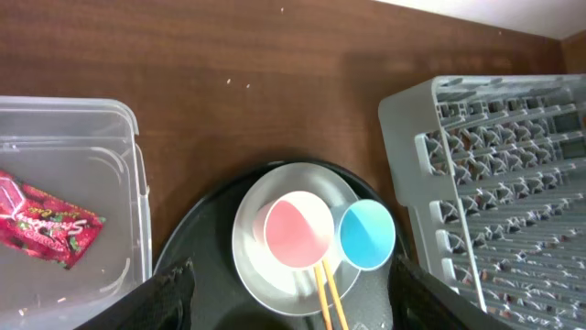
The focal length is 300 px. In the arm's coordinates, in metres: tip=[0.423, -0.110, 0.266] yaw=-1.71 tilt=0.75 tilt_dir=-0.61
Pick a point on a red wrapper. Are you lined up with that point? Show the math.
Red wrapper: pixel (51, 229)
Where the gripper would land if it went straight down: (199, 235)
Gap right in the image ≈ -0.136 m
Gap up in the image ≈ 0.007 m
Image right, in the arm's axes = (cos(yaw), sin(yaw)) = (cos(-1.71), sin(-1.71)) = (-0.139, -0.990)
Image up, in the arm's axes = (-sin(yaw), cos(yaw)) = (0.990, -0.139)
Move = gap right × image right + gap up × image up = -0.136 × (-0.139, -0.990) + 0.007 × (0.990, -0.139) = (0.026, 0.134) m
Goal = tip + move = (0.423, -0.110) + (0.026, 0.134) = (0.449, 0.024) m
Distance to move = √(0.026² + 0.134²) = 0.136 m
Lined up (within 0.02 m)? 0.136 ≥ 0.02, so no
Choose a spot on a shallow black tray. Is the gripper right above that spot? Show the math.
Shallow black tray: pixel (226, 308)
Where the gripper would land if it went straight down: (199, 235)
Gap right in the image ≈ 0.035 m
Gap up in the image ≈ -0.082 m
Image right, in the arm's axes = (cos(yaw), sin(yaw)) = (cos(-1.71), sin(-1.71)) = (-0.139, -0.990)
Image up, in the arm's axes = (-sin(yaw), cos(yaw)) = (0.990, -0.139)
Move = gap right × image right + gap up × image up = 0.035 × (-0.139, -0.990) + (-0.082) × (0.990, -0.139) = (-0.086, -0.023) m
Goal = tip + move = (0.423, -0.110) + (-0.086, -0.023) = (0.337, -0.133) m
Distance to move = √((-0.086)² + (-0.023)²) = 0.089 m
Lined up (within 0.02 m)? 0.089 ≥ 0.02, so no
